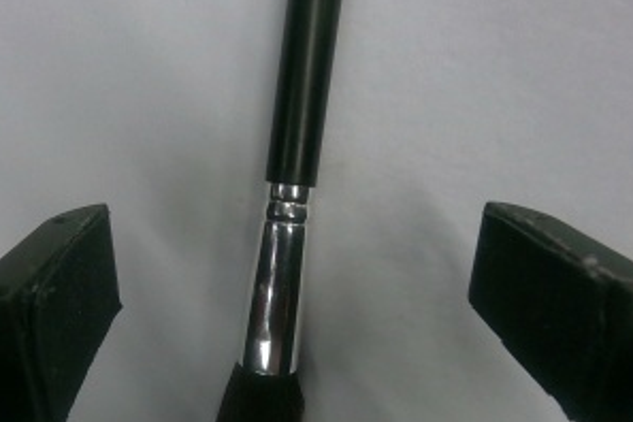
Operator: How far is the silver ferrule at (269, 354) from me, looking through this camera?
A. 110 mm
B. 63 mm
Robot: A. 110 mm
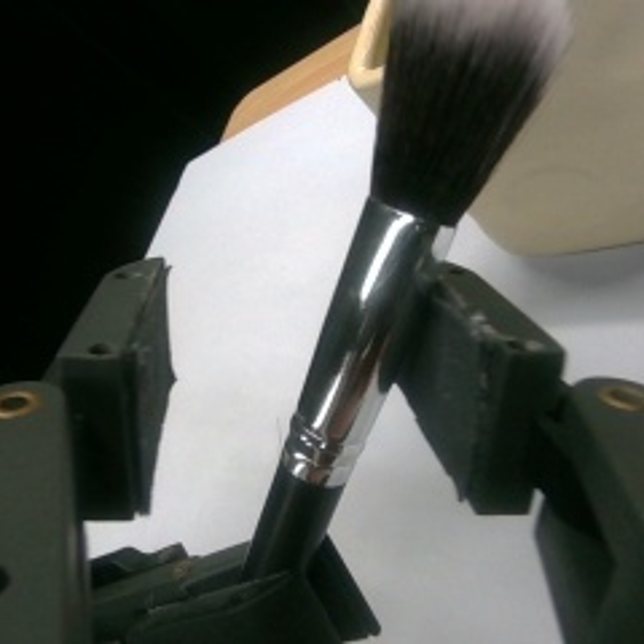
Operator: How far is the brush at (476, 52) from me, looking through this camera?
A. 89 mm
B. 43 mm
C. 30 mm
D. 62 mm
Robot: D. 62 mm
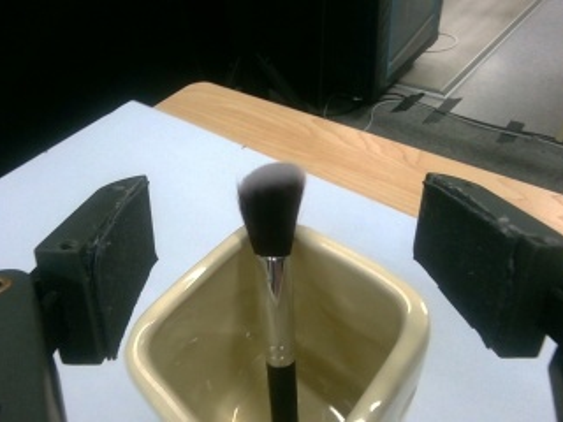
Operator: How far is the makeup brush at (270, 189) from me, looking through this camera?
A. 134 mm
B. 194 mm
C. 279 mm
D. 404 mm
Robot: A. 134 mm
